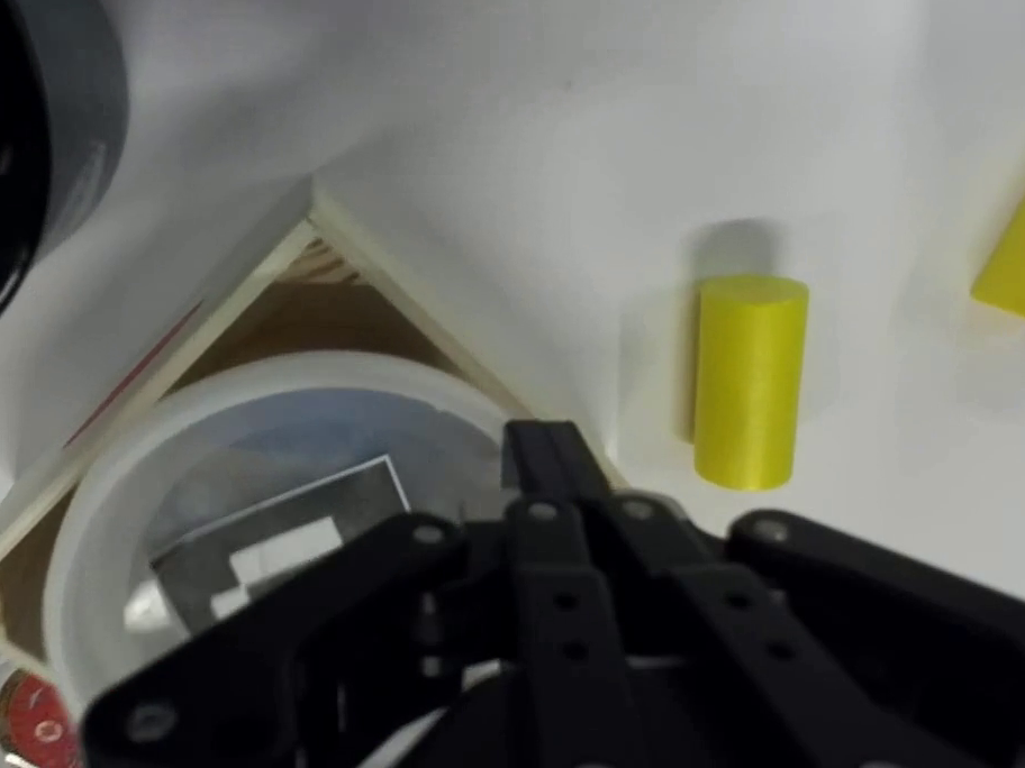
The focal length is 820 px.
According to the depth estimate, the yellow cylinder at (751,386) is 24.4 cm from the camera.
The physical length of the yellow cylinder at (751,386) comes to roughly 6.6 cm.
